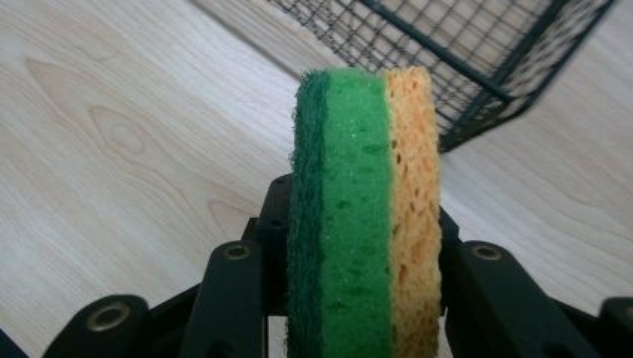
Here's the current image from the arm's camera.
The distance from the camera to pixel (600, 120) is 17.8 cm.
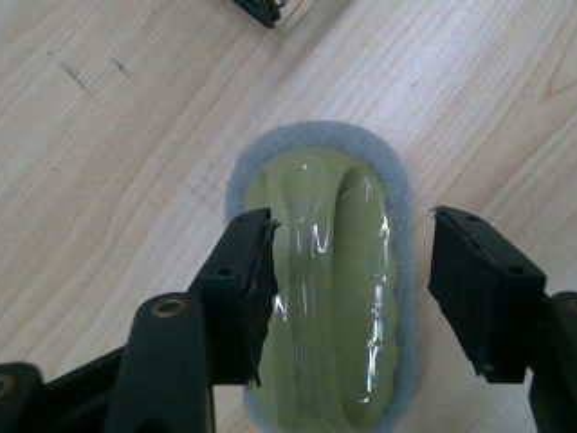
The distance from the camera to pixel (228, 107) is 19.4 cm.
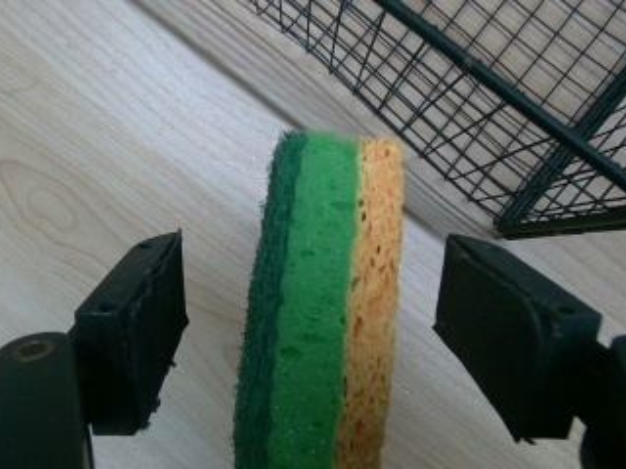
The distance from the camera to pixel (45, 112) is 17.3 cm.
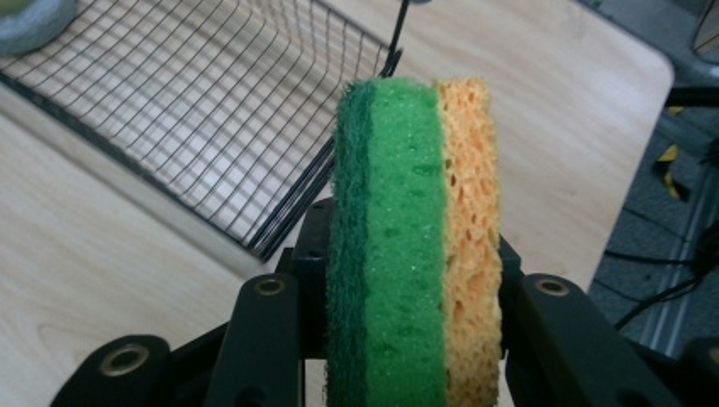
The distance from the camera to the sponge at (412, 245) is 6.0 cm.
